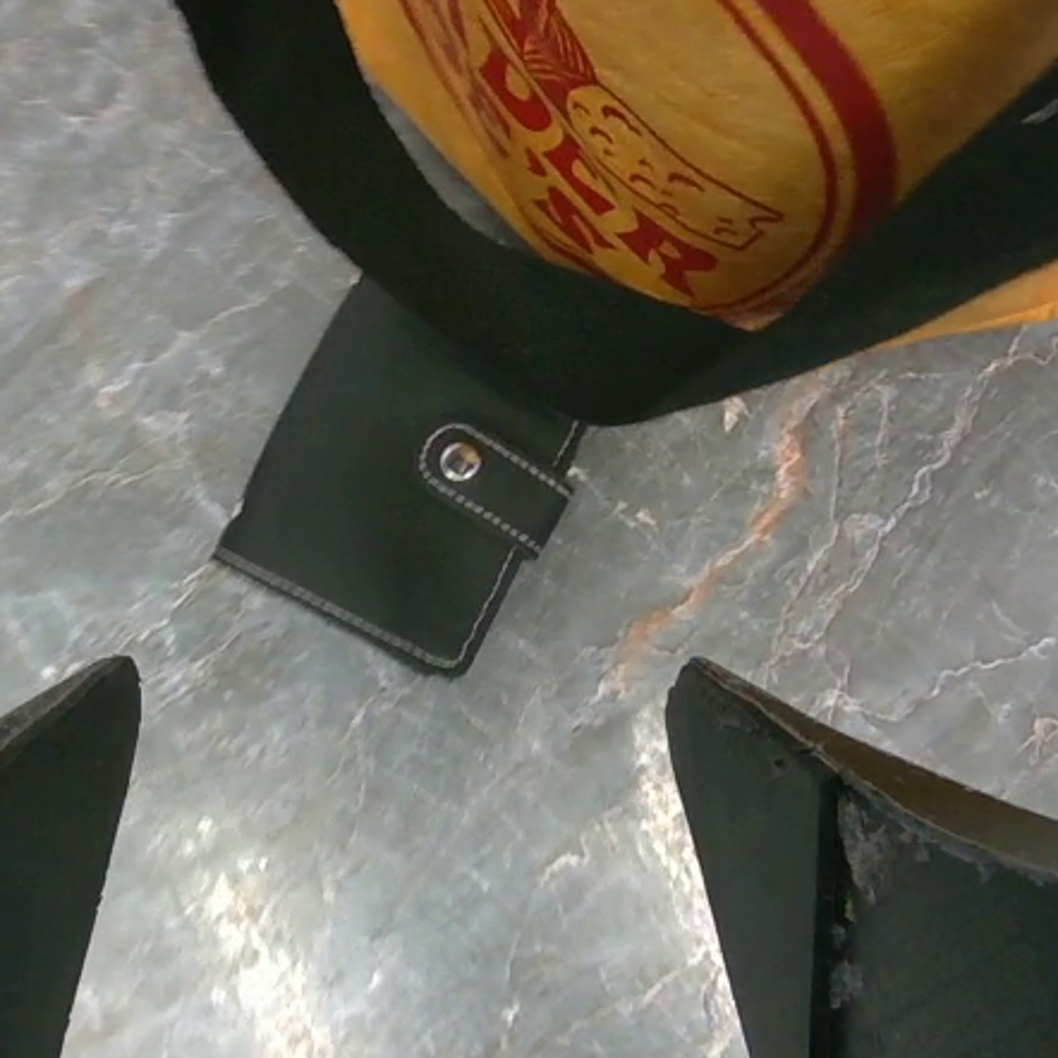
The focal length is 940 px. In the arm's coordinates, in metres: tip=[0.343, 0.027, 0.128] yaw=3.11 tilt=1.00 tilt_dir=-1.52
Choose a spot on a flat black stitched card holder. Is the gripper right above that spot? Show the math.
Flat black stitched card holder: at (393, 511)
Spot straight below the gripper: (447, 681)
Error right in the image ≈ -0.014 m
Error up in the image ≈ 0.045 m
Image right, in the arm's axes = (cos(yaw), sin(yaw)) = (cos(3.11), sin(3.11)) = (-1.000, 0.032)
Image up, in the arm's axes = (-sin(yaw), cos(yaw)) = (-0.032, -1.000)
Move = error right × image right + error up × image up = -0.014 × (-1.000, 0.032) + 0.045 × (-0.032, -1.000) = (0.013, -0.045) m
New position = tip + move = (0.343, 0.027) + (0.013, -0.045) = (0.356, -0.018) m
Distance to move = √(0.013² + (-0.045)²) = 0.047 m
Lined up (within 0.02 m)? 0.047 ≥ 0.02, so no
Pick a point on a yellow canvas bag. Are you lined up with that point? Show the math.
Yellow canvas bag: at (728, 116)
Spot straight below the gripper: (447, 681)
Error right in the image ≈ 0.047 m
Error up in the image ≈ 0.073 m
Image right, in the arm's axes = (cos(yaw), sin(yaw)) = (cos(3.11), sin(3.11)) = (-1.000, 0.032)
Image up, in the arm's axes = (-sin(yaw), cos(yaw)) = (-0.032, -1.000)
Move = error right × image right + error up × image up = 0.047 × (-1.000, 0.032) + 0.073 × (-0.032, -1.000) = (-0.049, -0.071) m
New position = tip + move = (0.343, 0.027) + (-0.049, -0.071) = (0.294, -0.044) m
Distance to move = √((-0.049)² + (-0.071)²) = 0.086 m
Lined up (within 0.02 m)? 0.086 ≥ 0.02, so no
